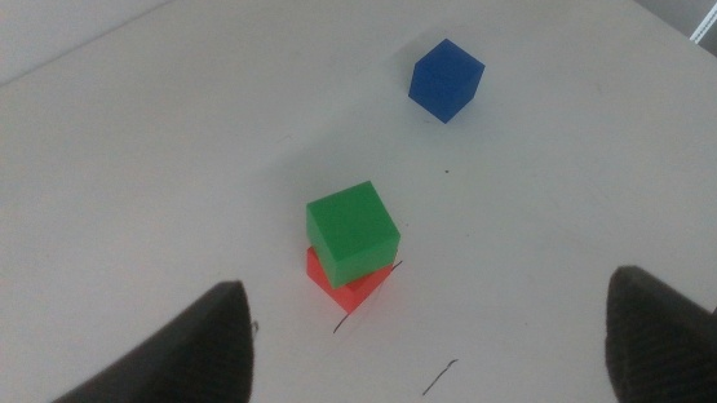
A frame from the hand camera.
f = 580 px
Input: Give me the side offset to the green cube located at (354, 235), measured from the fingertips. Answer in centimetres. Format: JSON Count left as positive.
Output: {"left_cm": 4.5}
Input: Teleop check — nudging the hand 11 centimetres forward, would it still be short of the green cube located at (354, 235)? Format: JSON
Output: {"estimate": true}
